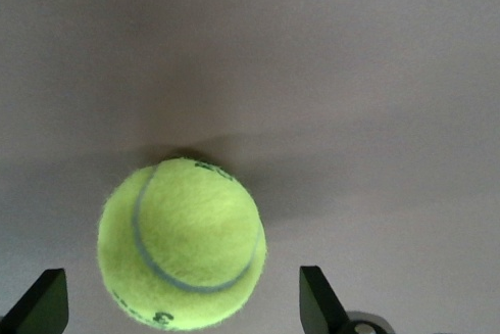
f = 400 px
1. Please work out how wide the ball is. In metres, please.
0.060 metres
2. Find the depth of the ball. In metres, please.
0.126 metres
